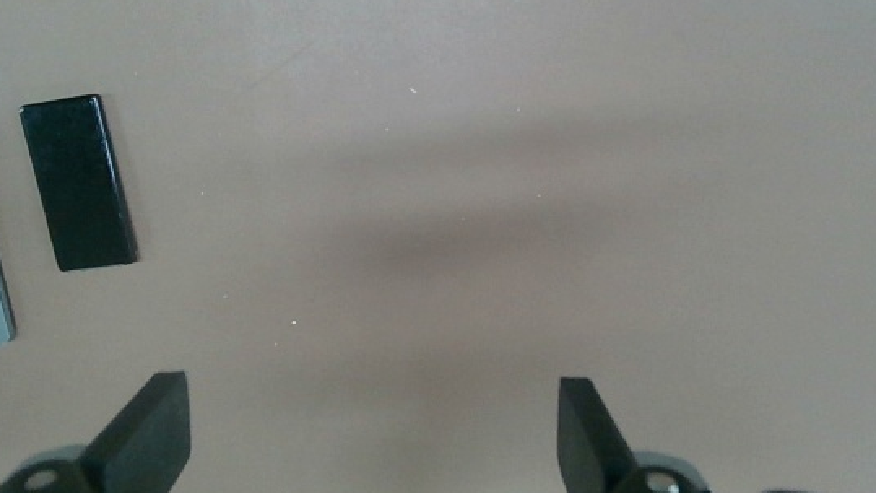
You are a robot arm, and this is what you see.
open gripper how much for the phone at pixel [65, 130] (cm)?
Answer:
7.6
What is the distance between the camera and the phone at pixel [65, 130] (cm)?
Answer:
56.4
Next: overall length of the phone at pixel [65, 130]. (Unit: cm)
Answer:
15.7
